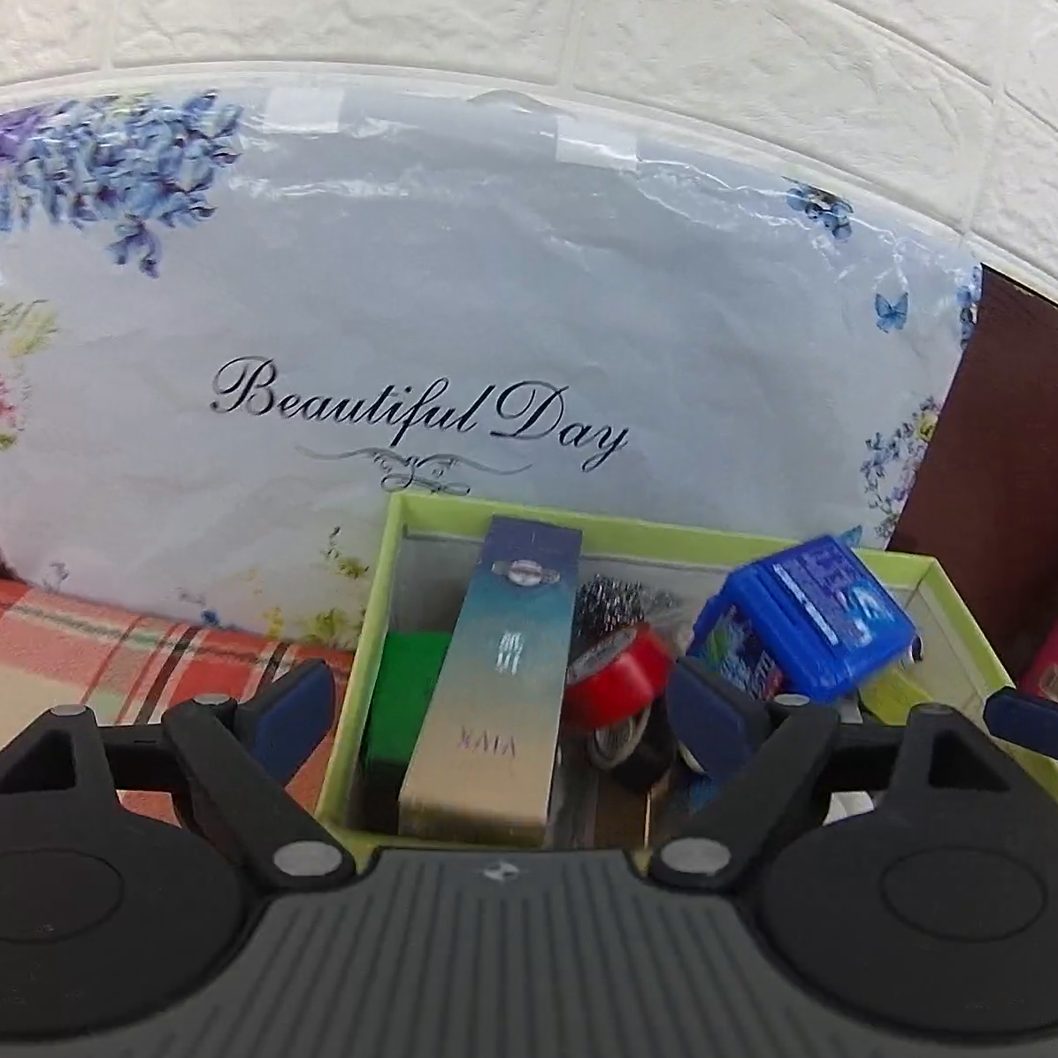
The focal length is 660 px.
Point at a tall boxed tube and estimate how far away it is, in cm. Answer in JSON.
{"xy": [492, 678], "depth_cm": 19.8}
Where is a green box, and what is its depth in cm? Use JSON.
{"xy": [978, 643], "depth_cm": 24.6}
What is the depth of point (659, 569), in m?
0.293
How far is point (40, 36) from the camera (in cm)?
18.2
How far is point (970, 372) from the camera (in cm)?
24.9
